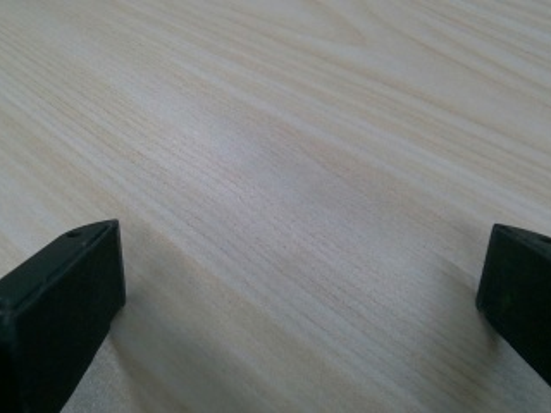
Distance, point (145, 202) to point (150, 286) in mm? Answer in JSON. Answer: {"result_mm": 26}
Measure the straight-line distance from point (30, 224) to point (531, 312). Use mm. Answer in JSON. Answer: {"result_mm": 125}
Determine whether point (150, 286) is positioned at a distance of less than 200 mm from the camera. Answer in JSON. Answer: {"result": true}
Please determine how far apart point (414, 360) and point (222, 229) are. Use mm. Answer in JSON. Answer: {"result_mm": 60}
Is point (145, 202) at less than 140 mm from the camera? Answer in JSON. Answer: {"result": true}
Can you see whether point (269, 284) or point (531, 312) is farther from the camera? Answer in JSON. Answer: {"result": "point (269, 284)"}
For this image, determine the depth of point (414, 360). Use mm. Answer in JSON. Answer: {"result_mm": 93}
